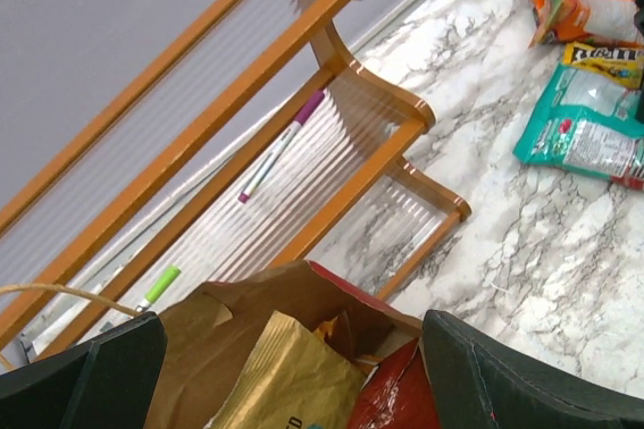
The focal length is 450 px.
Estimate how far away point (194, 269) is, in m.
0.435
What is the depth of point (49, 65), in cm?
47.8
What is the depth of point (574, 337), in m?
0.446
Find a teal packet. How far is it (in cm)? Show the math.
Pixel: (584, 129)
Edge pixels: (593, 176), (616, 84)
Size in the image = √((616 - 593)² + (176 - 84)²) = 95 px
Actual size ≈ 11.0 cm
Depth = focal length · actual size / size in the image = 450 · 11.0 / 95 = 52.1 cm
